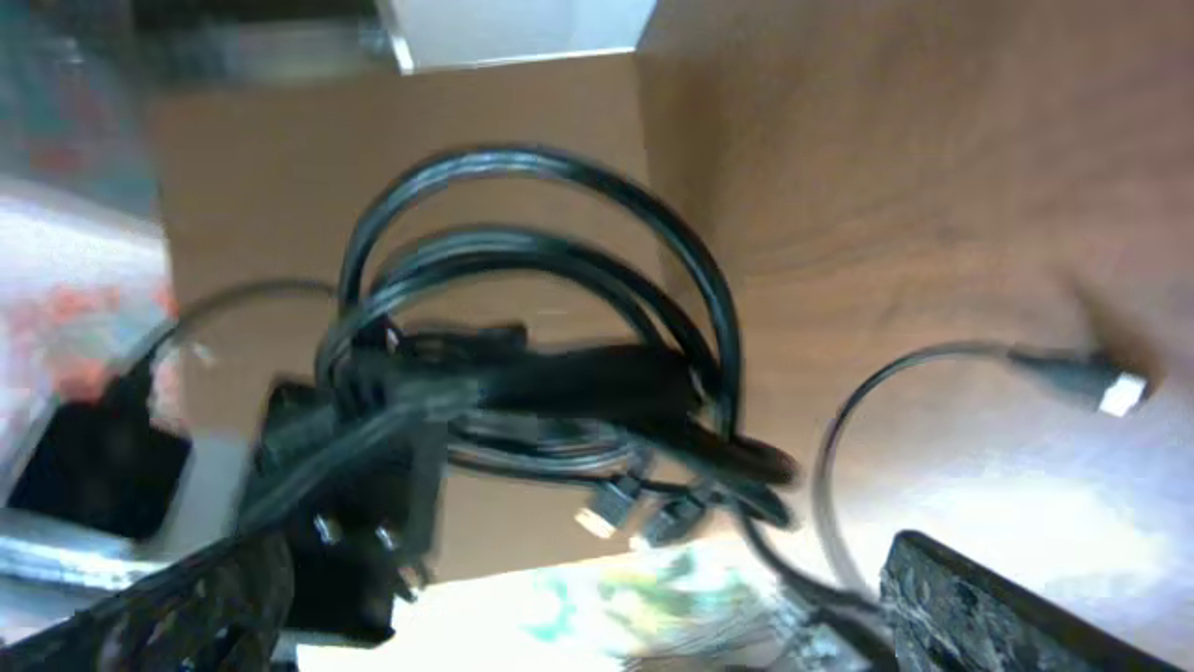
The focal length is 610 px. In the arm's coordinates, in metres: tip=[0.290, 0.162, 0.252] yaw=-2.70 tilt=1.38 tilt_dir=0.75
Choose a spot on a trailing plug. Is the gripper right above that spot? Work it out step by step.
Trailing plug: at (1116, 391)
Going straight down, the gripper lands: right of the picture
Error right in the picture ≈ -0.091 m
Error up in the picture ≈ -0.113 m
Picture right, in the arm's axes = (cos(yaw), sin(yaw)) = (cos(-2.70), sin(-2.70)) = (-0.904, -0.427)
Picture up, in the arm's axes = (-sin(yaw), cos(yaw)) = (0.427, -0.904)
Move = error right * picture right + error up * picture up = -0.091 * (-0.904, -0.427) + (-0.113) * (0.427, -0.904) = (0.034, 0.141) m
Goal = tip + move = (0.290, 0.162) + (0.034, 0.141) = (0.324, 0.303) m
Distance to move = sqrt(0.034^2 + 0.141^2) = 0.145 m
Lined up (within 0.02 m)? 0.145 >= 0.02, so no
